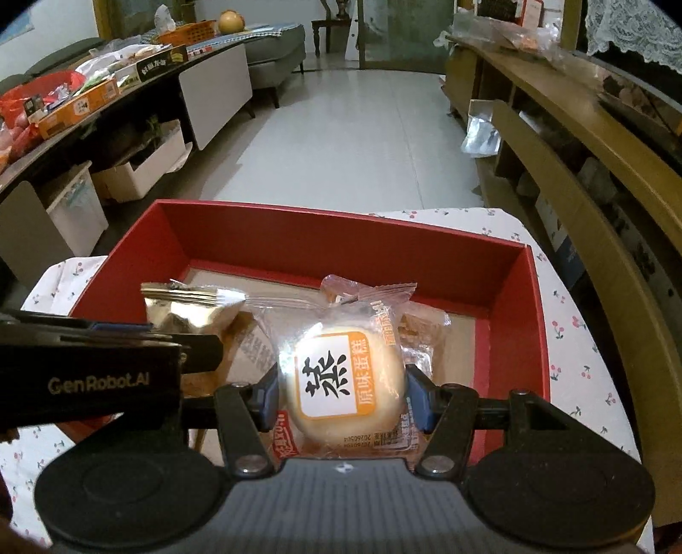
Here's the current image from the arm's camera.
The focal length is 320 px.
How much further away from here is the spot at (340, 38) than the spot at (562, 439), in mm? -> Something like 2294 mm.
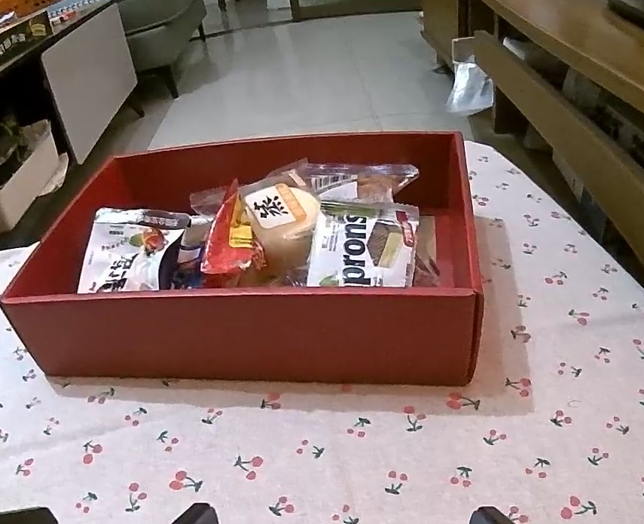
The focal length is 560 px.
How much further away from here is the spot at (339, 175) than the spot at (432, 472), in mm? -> Something like 152 mm.
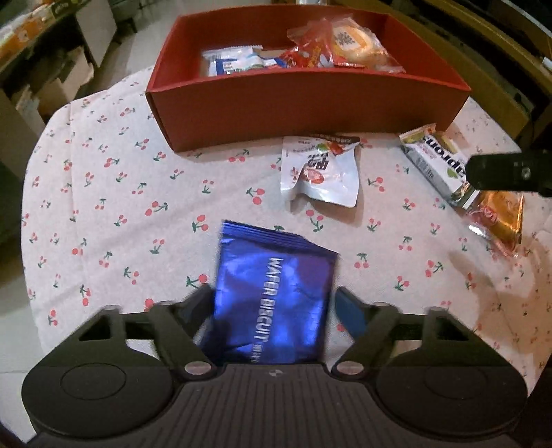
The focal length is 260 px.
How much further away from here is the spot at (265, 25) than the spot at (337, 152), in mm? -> Something like 46 mm.
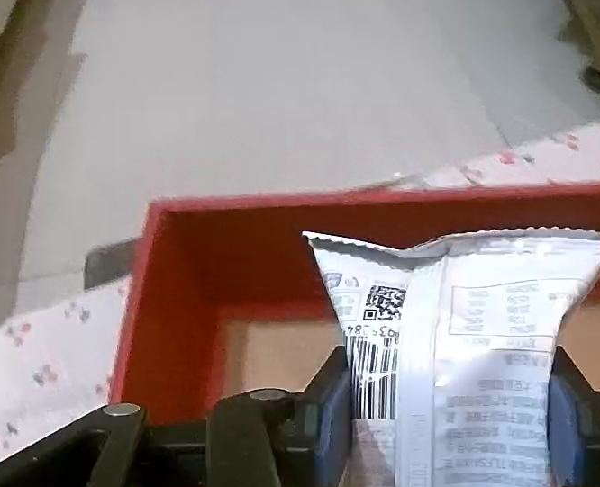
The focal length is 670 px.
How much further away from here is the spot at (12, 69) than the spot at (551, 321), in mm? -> Something like 875 mm.
